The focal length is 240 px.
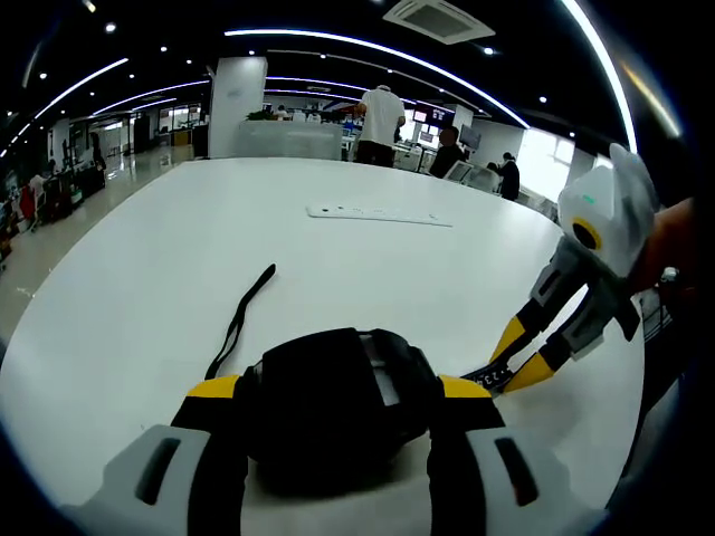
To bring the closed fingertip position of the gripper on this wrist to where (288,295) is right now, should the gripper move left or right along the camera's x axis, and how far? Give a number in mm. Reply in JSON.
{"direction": "left", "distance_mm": 57}

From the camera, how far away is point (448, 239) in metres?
0.394

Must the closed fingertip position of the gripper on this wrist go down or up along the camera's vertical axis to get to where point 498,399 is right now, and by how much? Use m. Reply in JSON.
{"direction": "down", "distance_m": 0.046}

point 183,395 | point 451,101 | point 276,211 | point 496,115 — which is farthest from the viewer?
point 451,101

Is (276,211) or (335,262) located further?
(276,211)

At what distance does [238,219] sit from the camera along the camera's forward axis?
0.329 meters

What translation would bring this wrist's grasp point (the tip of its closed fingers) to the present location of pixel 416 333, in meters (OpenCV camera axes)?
(0.059, -0.005, 0.083)

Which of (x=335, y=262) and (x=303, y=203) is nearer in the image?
(x=335, y=262)

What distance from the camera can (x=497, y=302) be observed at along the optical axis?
260 millimetres

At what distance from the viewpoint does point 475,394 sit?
81 mm

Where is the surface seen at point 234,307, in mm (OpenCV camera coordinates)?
(-98, 30, 188)

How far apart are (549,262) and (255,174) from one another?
81.5 cm

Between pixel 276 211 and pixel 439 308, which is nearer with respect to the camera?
pixel 439 308

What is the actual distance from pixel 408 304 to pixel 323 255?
4.56 inches

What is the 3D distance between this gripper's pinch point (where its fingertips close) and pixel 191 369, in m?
0.115

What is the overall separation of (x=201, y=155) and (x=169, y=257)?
569.6cm

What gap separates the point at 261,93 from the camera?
399.6 centimetres

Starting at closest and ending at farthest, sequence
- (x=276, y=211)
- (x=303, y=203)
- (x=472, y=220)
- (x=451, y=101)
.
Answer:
(x=276, y=211), (x=303, y=203), (x=472, y=220), (x=451, y=101)

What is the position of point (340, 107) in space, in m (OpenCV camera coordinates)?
(-0.168, -4.547, 5.319)

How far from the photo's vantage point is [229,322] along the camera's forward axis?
0.572 feet

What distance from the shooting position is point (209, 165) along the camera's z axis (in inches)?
25.58

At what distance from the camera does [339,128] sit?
0.893 metres

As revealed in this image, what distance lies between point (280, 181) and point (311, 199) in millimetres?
151

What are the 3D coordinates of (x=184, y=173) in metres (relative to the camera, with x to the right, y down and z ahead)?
(-0.500, -0.309, 0.557)

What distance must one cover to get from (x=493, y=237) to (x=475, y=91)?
5.726 metres

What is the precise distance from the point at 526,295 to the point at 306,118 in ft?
19.341

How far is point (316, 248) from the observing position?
292mm
